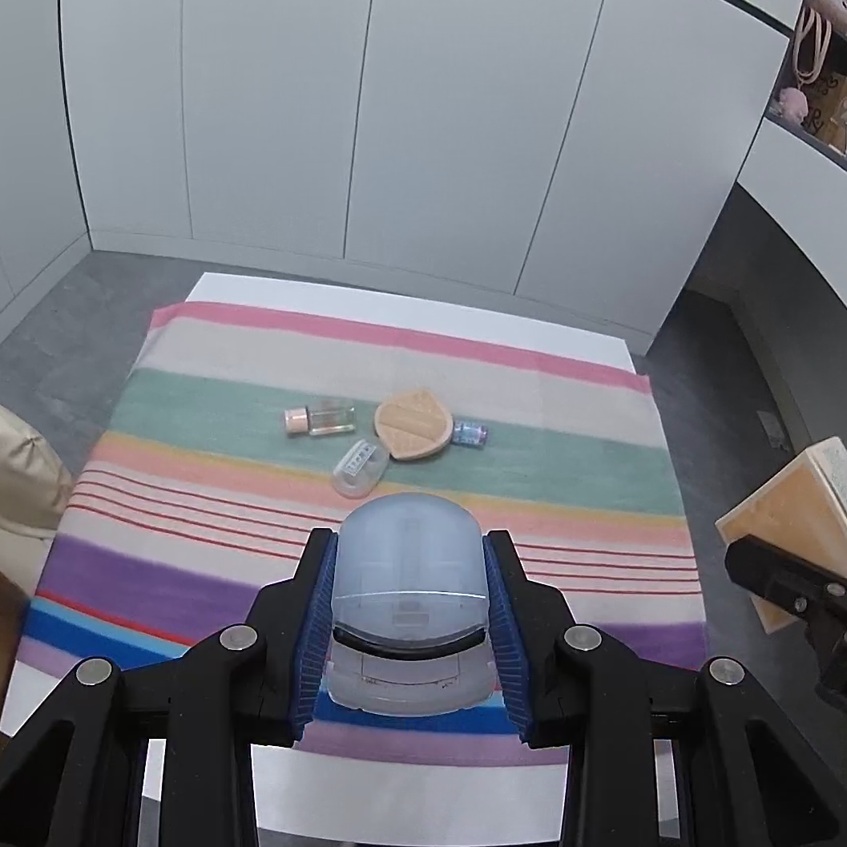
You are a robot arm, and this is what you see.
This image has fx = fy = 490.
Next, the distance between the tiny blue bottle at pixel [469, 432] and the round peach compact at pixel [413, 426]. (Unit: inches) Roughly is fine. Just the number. 2
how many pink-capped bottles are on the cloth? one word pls One
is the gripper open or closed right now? It's partly open, with its jaws on either side of a translucent plastic item.
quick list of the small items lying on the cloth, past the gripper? pink-capped bottle, peach leaf-shaped item, small blue item, clear plastic item
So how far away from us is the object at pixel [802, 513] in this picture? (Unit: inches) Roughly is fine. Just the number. 5
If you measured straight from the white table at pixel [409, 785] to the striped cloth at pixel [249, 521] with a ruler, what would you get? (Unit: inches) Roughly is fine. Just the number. 9
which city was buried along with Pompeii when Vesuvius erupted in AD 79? Herculaneum
